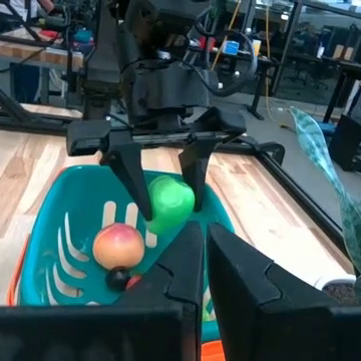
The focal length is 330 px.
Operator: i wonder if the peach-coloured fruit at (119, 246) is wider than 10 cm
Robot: No.
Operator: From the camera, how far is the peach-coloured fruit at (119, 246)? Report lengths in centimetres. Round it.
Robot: 39 cm.
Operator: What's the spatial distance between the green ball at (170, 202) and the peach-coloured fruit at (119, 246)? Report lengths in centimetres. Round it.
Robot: 11 cm.
